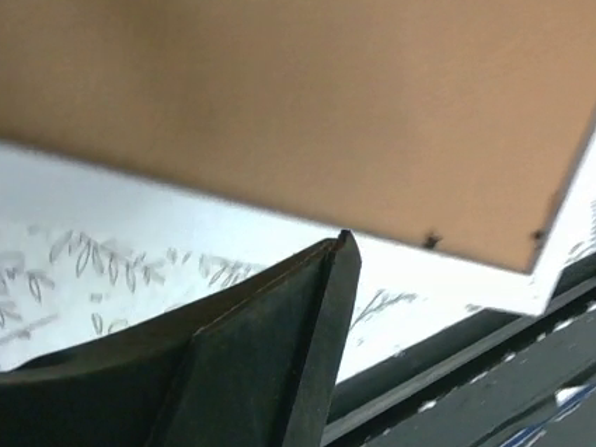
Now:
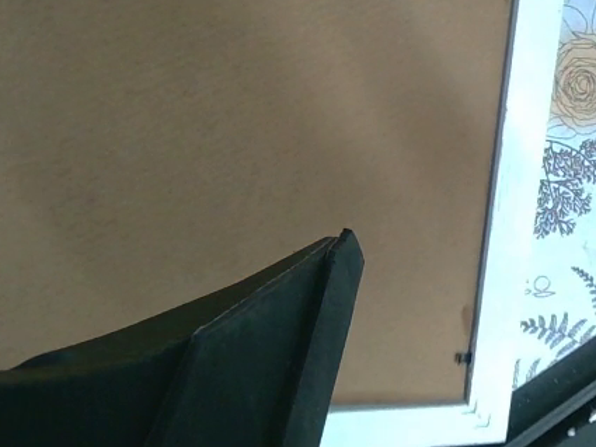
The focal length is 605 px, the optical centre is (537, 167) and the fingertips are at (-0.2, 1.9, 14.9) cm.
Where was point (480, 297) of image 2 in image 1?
[569, 187]
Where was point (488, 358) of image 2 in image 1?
[556, 240]
